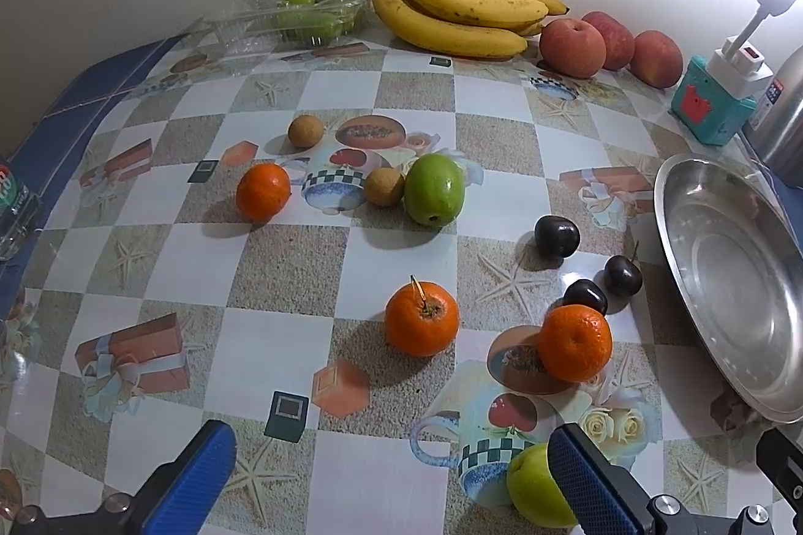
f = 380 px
With x increasing rightward in the image, would sorting the list [the green fruit near (435,181), the orange near (574,344)] by descending x leave it unchanged?

no

From the camera's perspective, is 'to the left of the green fruit near (435,181)' a wrong description of where the dark fruit near (584,292) is?

yes

Would the test x < width / 2 evaluate to true for the orange near (574,344)?

no

If objects were handed over in order from the top of the image to the bottom, which of the orange near (574,344) or the green fruit near (435,181) would be handed over last?

the orange

A caption banner slides in from one edge of the photo. From which edge, top or bottom, must it come to cover the orange near (574,344) before the green fruit near (435,181)?

bottom

